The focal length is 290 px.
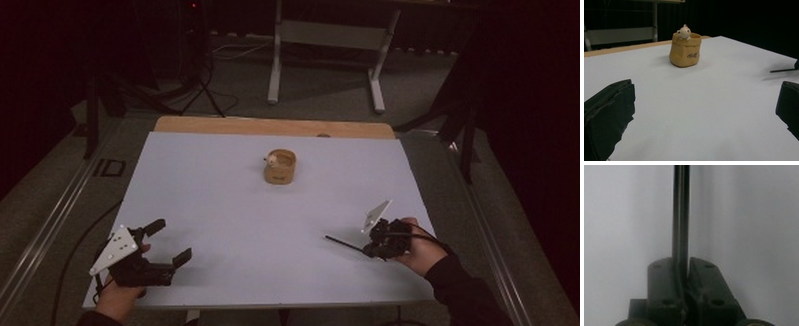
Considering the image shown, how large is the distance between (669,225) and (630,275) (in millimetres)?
29

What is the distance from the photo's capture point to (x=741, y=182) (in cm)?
14.0

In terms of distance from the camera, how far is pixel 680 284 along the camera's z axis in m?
0.09

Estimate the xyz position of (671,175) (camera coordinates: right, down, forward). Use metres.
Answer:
(-0.010, -0.032, 0.137)

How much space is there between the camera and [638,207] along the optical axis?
134 millimetres

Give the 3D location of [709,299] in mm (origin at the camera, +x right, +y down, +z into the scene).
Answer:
(5, 15, 80)

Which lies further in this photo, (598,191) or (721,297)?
(598,191)

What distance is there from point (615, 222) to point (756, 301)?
7.4 cm

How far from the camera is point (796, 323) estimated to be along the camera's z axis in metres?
0.14

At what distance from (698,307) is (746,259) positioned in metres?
0.06

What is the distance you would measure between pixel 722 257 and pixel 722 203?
25 mm

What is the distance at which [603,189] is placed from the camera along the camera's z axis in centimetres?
13.3

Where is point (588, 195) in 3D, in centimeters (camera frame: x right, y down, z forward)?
(-4.7, -2.3, 13.2)

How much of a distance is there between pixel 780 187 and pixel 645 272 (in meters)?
0.07

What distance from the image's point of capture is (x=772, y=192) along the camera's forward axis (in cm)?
14.2

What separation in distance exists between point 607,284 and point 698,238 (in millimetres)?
47

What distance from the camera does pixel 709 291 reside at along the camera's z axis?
0.09m

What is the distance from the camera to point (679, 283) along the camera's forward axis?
9.1 cm

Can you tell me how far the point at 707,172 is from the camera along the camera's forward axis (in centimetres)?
13.9

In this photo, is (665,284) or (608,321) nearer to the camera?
(665,284)

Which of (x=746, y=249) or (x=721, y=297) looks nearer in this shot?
(x=721, y=297)
